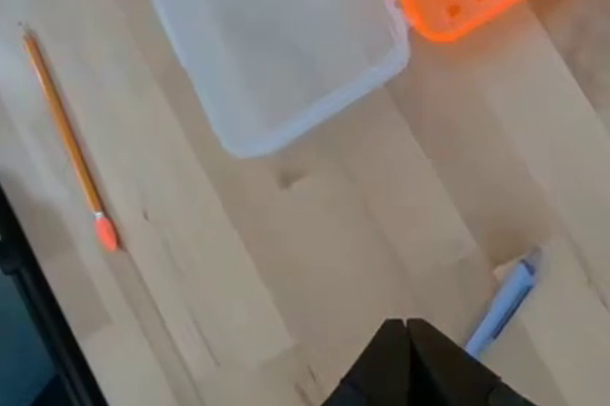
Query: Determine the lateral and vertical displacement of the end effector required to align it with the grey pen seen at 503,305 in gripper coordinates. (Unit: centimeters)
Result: Move the gripper 7.4 centimeters right and 6.9 centimeters down.
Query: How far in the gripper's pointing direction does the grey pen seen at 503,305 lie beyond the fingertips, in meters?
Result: About 0.161 meters.
